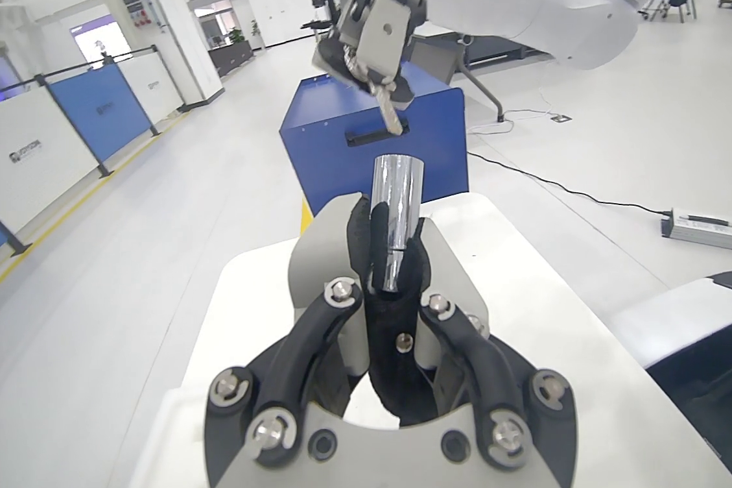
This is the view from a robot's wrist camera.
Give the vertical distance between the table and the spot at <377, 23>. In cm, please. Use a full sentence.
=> Relative to the table, the height of the spot at <377, 23> is 38.0cm.
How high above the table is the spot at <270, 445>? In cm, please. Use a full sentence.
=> Relative to the table, the height of the spot at <270, 445> is 32.4cm.
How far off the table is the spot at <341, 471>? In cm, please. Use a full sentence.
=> Measured up from the table, the spot at <341, 471> is at 32.0cm.
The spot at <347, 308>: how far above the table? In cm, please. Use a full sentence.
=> Measured up from the table, the spot at <347, 308> is at 32.1cm.
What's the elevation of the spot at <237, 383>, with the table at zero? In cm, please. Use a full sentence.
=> The spot at <237, 383> is 32.4cm above the table.
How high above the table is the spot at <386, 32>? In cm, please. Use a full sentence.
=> The spot at <386, 32> is 37.4cm above the table.
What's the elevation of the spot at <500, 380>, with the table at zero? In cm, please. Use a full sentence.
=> The spot at <500, 380> is 31.2cm above the table.
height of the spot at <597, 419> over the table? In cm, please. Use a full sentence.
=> Relative to the table, the height of the spot at <597, 419> is 0.0cm.
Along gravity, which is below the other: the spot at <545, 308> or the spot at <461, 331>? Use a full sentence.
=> Of the spot at <545, 308> and the spot at <461, 331>, the spot at <545, 308> is lower.
